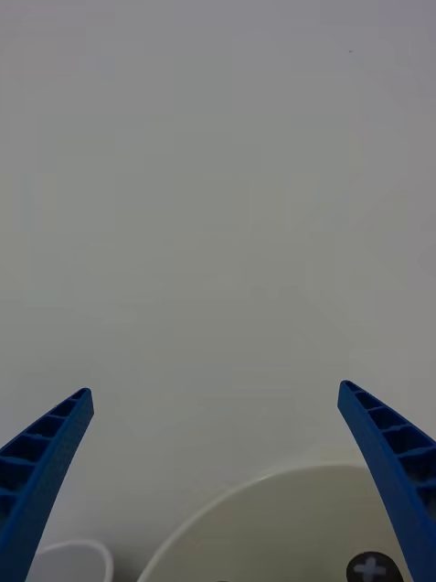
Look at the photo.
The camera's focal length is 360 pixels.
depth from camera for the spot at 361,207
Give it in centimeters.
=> 29.1 centimeters.
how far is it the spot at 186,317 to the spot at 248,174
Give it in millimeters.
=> 136 millimeters.
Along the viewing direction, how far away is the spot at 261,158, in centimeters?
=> 30.6 centimeters.
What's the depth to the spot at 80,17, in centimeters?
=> 33.3 centimeters.
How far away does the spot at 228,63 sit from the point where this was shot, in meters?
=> 0.309 meters.
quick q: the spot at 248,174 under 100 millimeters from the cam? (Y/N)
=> N.
